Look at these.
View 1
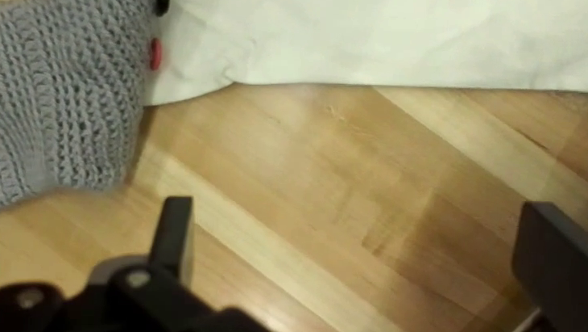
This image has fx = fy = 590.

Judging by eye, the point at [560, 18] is 12.6 inches from the camera.
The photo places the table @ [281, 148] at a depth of 14.3 inches.
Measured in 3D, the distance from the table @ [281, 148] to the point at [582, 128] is 6.6 inches.
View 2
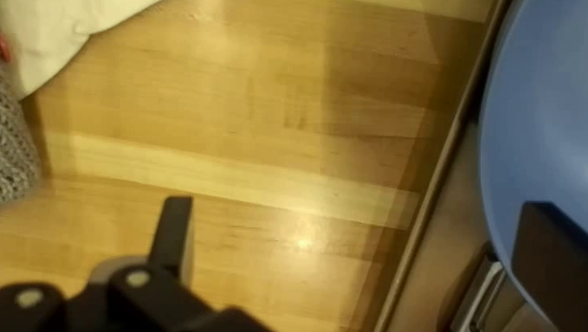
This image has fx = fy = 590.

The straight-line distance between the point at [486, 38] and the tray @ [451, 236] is 5.3 inches.
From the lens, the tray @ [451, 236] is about 15.5 inches away.
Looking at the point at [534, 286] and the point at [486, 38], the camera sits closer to the point at [534, 286].
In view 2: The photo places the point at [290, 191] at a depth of 15.1 inches.
